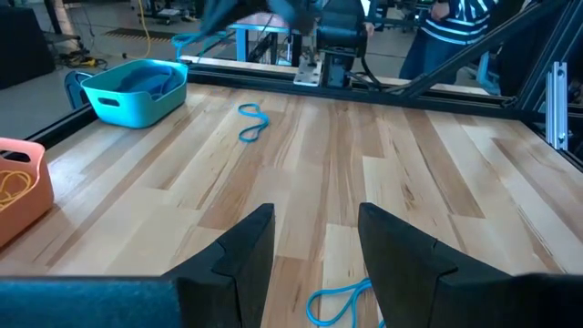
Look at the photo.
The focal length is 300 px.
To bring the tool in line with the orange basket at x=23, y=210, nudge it left.
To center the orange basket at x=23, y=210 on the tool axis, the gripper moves 0.25m to the left and 0.07m down.
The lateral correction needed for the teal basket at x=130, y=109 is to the left.
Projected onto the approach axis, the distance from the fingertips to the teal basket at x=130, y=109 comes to 0.31m.
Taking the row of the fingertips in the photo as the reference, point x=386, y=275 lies below it.
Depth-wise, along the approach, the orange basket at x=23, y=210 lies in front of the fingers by 0.13m.
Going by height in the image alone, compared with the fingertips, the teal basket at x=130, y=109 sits higher.
